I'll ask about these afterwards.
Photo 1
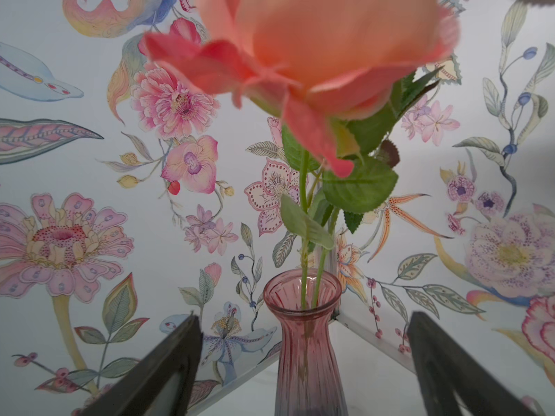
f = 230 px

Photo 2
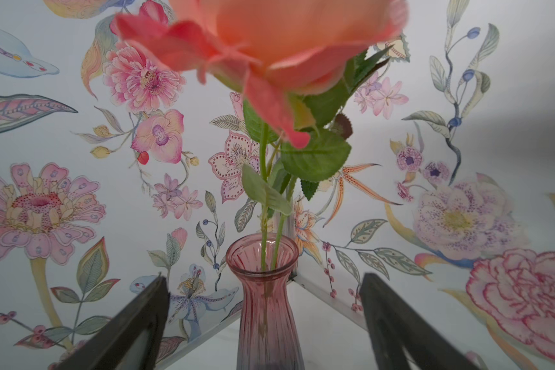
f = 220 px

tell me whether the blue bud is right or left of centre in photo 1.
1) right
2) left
1
